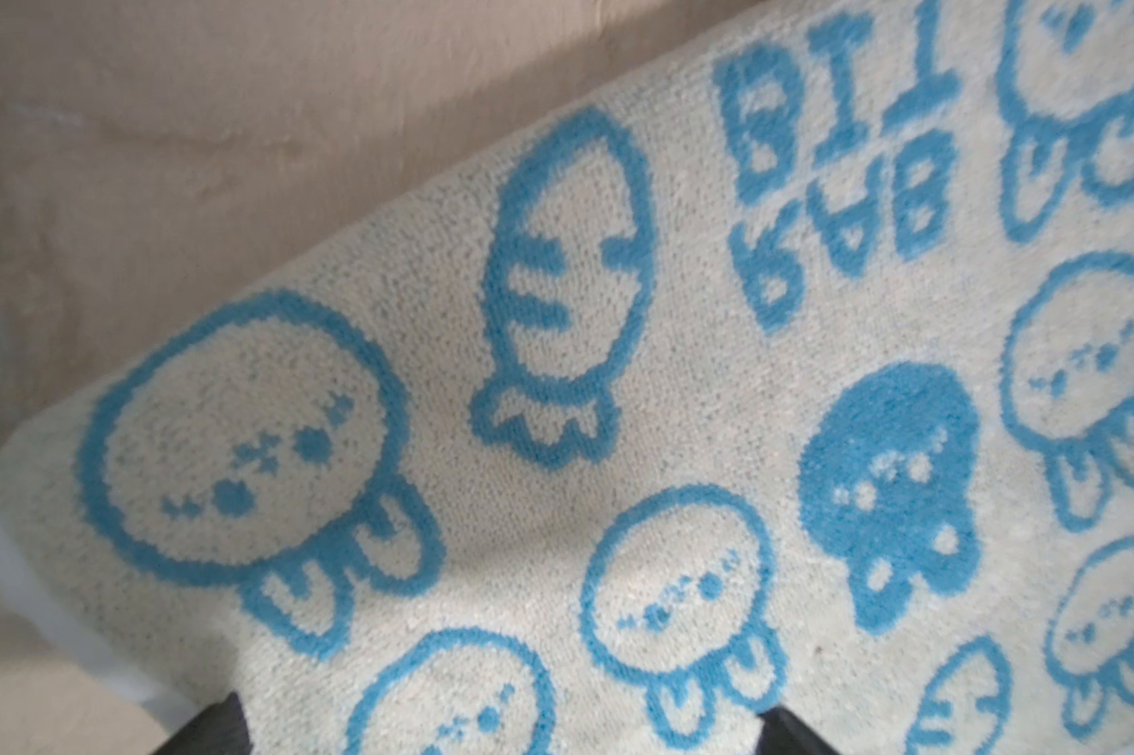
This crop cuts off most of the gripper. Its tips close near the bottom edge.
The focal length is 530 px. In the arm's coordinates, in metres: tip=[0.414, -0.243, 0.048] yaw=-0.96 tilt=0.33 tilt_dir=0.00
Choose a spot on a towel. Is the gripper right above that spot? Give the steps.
Towel: at (740, 410)
Going straight down, the gripper lands at: (473, 654)
Offset right in the image ≈ 0.059 m
Offset up in the image ≈ 0.051 m
Image right, in the arm's axes = (cos(yaw), sin(yaw)) = (cos(-0.96), sin(-0.96)) = (0.574, -0.819)
Image up, in the arm's axes = (-sin(yaw), cos(yaw)) = (0.819, 0.574)
Move = offset right × image right + offset up × image up = 0.059 × (0.574, -0.819) + 0.051 × (0.819, 0.574) = (0.076, -0.019) m
Goal = tip + move = (0.414, -0.243) + (0.076, -0.019) = (0.490, -0.262) m
Length of the move = √(0.076² + (-0.019)²) = 0.078 m
Lined up (within 0.02 m)? 0.078 ≥ 0.02, so no
